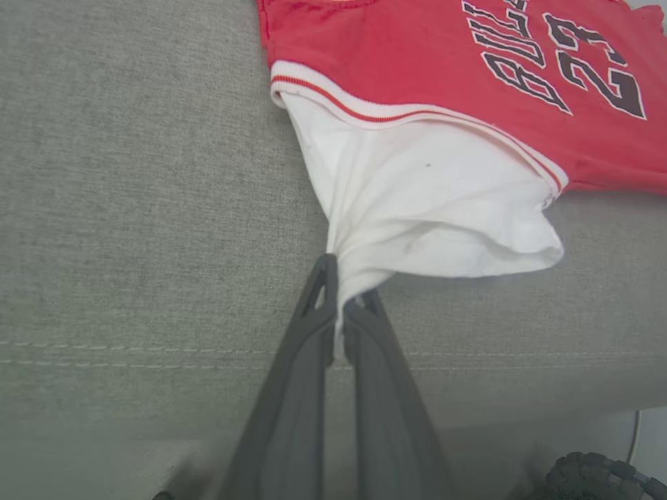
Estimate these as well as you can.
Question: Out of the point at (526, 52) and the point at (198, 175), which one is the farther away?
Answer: the point at (526, 52)

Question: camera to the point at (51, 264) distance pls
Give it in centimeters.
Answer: ~12.9cm

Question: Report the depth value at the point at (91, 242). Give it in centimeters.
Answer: ~13.4cm

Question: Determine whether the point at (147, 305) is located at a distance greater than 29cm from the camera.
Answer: no

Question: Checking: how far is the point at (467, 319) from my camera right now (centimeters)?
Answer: ~17.2cm

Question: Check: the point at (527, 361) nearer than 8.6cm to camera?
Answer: no

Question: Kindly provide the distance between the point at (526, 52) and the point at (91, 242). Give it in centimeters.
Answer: ~29.1cm

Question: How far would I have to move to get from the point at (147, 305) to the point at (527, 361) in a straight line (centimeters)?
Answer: ~18.5cm

